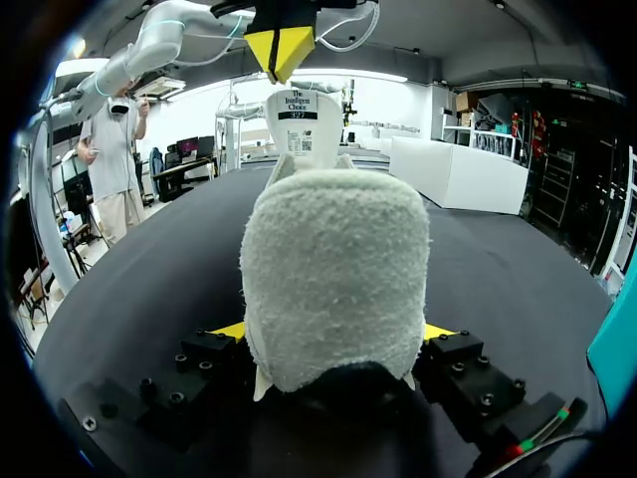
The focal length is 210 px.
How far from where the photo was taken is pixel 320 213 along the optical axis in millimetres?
55

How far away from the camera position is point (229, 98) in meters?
1.383

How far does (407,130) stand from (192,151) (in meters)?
4.840

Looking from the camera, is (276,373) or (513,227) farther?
(513,227)

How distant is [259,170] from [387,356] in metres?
0.844

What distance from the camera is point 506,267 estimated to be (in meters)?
0.213

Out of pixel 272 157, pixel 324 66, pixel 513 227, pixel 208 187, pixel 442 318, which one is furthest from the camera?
pixel 324 66

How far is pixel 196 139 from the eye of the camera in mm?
3729

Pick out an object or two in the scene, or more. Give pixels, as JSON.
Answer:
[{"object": "raised tongue", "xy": [297, 125]}]

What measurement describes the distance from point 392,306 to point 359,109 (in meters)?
4.704

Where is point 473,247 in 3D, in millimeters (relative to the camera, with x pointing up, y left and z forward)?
(-4, -205, 258)

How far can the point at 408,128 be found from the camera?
11.185 feet

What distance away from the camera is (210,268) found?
0.203m

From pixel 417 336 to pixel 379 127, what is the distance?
4161mm

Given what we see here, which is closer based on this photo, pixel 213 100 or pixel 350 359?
pixel 350 359

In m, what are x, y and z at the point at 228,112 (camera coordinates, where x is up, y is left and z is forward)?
(1.169, 0.923, 1.394)

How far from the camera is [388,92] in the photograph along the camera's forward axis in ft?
11.784

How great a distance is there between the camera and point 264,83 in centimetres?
337.7
